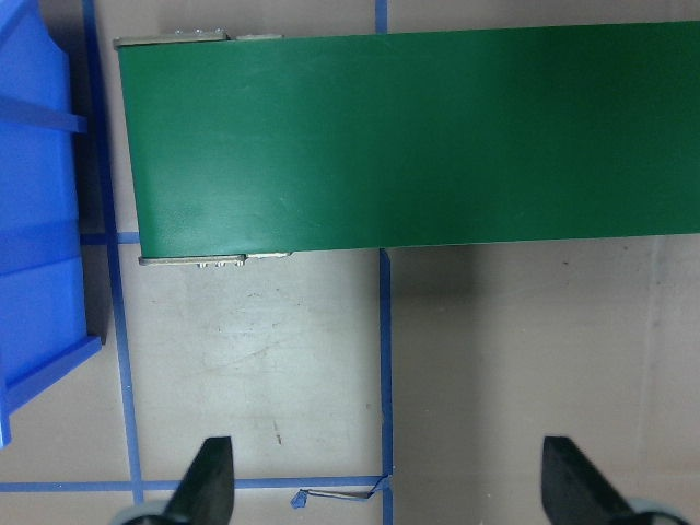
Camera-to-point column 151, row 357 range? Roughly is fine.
47 centimeters or so.
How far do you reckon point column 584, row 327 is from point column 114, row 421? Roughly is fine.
Around 44 centimeters, point to point.
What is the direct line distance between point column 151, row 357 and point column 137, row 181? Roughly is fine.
That's roughly 18 centimeters.
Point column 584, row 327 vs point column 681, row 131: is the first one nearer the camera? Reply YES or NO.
NO
